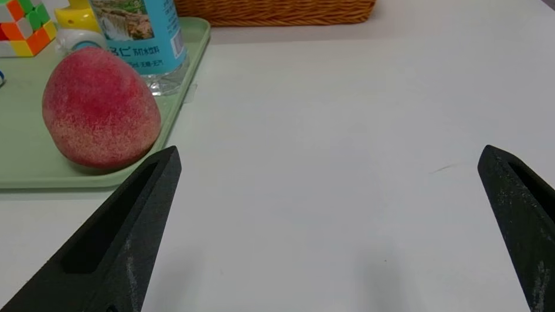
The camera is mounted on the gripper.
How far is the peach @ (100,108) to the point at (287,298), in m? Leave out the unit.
0.153
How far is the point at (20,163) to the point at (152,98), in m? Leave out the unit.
0.097
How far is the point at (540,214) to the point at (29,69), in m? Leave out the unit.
0.421
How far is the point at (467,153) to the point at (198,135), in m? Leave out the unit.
0.185
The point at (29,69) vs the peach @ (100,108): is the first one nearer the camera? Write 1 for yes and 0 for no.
0
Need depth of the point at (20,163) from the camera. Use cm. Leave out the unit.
26.1
